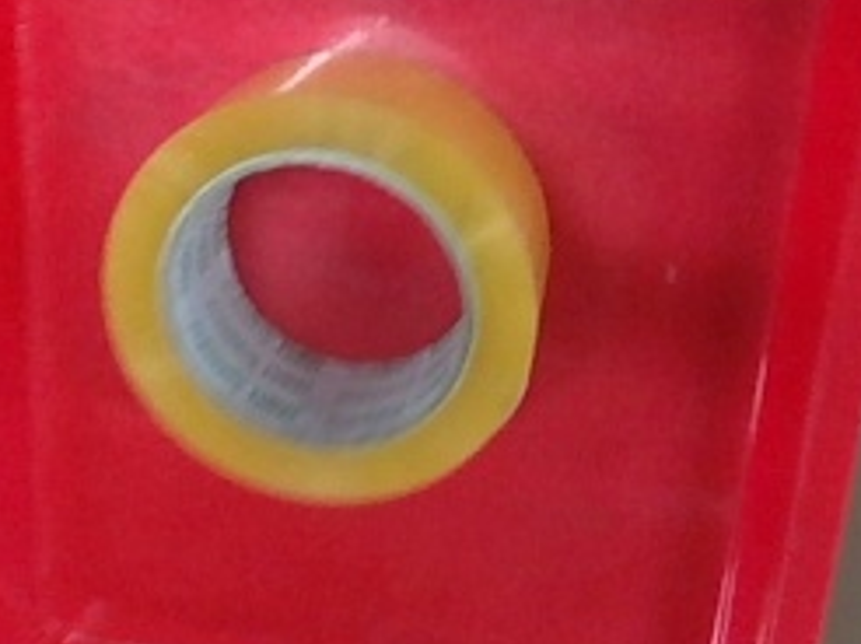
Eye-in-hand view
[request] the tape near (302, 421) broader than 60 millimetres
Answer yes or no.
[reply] yes
